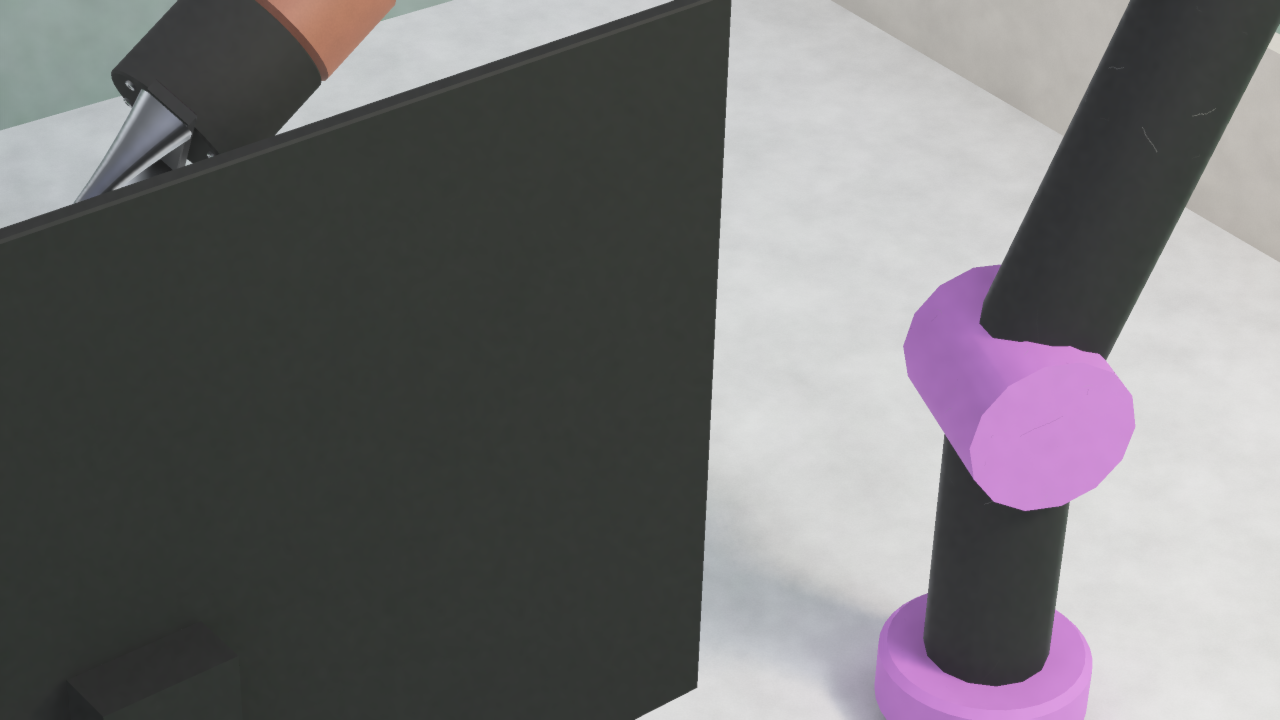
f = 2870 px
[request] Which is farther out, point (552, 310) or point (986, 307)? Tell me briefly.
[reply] Point (986, 307) sits farther back.
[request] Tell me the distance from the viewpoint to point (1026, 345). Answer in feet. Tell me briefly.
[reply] Estimated at 4.3 ft.
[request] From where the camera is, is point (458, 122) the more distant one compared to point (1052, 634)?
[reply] Nope.
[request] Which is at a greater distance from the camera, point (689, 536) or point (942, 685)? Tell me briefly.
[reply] I'd go with point (942, 685).
